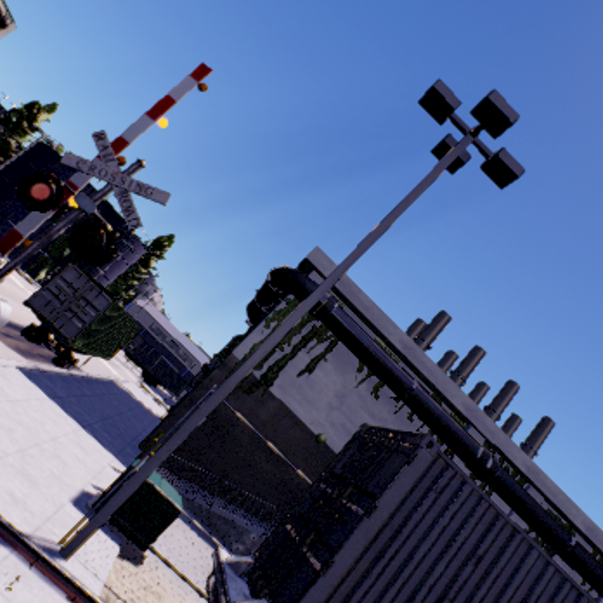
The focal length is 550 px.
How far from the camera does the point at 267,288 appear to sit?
2557 cm

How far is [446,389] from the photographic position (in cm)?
2407

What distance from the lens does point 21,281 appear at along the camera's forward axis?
53560mm

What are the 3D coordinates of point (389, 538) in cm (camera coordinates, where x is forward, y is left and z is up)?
(598, -99, -256)

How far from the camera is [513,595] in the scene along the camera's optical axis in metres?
6.11

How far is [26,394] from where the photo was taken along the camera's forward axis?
1500 centimetres

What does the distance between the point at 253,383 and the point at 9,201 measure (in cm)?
5479

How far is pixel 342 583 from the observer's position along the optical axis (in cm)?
581

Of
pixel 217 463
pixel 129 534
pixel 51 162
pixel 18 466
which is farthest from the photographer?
pixel 51 162

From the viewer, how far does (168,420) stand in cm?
2233

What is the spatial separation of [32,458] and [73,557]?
119 inches

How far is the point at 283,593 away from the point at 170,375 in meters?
73.6

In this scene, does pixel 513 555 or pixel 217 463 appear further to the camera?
pixel 217 463

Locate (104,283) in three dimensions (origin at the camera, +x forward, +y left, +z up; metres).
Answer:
(75.05, 24.80, 2.45)

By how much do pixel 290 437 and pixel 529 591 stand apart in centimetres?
1781

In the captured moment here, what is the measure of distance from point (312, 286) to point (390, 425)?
23.5 feet

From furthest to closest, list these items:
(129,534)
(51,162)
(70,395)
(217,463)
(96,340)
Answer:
1. (51,162)
2. (96,340)
3. (217,463)
4. (70,395)
5. (129,534)

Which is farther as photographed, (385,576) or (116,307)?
(116,307)

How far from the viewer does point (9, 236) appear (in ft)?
34.0

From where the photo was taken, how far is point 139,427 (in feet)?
90.6

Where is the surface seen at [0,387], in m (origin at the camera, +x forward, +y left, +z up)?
(13.55, 6.73, -1.94)

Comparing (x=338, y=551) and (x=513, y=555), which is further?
(x=513, y=555)

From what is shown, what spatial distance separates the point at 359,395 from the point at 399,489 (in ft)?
60.8
